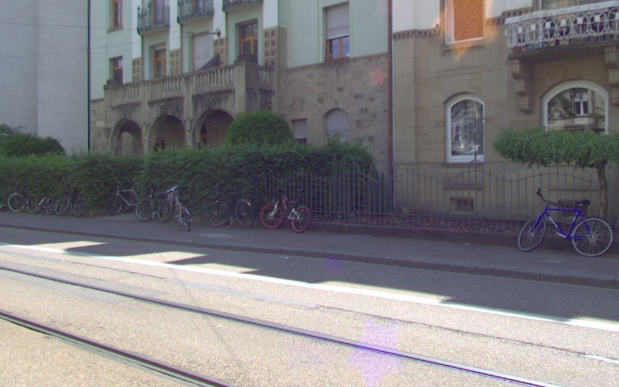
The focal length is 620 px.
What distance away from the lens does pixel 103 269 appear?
33.9 feet

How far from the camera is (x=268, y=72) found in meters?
23.3

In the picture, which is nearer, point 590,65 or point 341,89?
point 590,65

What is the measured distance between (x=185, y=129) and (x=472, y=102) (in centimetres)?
1136

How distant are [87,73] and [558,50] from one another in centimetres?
2618

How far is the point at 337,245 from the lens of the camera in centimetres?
1229

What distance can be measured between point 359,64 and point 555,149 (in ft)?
33.6

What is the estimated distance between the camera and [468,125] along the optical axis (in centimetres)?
1926

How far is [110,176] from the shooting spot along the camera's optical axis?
22.1 m

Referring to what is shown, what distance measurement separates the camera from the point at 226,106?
22934 millimetres

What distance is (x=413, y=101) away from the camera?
19.5 m

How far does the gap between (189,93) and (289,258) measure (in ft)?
48.1

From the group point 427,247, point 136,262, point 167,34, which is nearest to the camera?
point 136,262

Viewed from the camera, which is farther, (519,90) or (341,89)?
(341,89)

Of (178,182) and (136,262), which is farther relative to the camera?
(178,182)

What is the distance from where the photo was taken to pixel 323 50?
2255 cm

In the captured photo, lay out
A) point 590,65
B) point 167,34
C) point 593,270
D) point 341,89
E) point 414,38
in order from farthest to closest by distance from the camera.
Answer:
point 167,34, point 341,89, point 414,38, point 590,65, point 593,270

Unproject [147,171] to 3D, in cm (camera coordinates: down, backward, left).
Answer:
(-68, -1941, 492)

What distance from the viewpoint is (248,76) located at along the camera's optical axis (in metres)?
22.4

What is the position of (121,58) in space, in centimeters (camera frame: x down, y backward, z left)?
(-672, -3203, 956)

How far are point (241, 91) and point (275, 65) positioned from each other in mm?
1848

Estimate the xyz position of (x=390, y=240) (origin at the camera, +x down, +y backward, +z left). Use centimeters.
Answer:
(95, -1280, -169)

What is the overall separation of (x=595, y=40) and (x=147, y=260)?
1215cm
